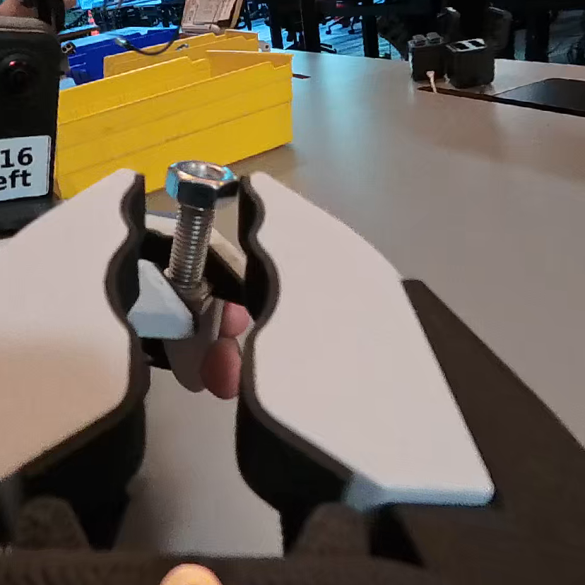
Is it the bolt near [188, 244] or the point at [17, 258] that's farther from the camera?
the bolt near [188, 244]
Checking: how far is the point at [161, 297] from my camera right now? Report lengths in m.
~0.145 meters
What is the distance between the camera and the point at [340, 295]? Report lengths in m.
~0.096 meters
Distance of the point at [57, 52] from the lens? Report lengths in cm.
~22.3 centimeters
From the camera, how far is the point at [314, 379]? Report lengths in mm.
~81 millimeters
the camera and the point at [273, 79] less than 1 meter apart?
yes
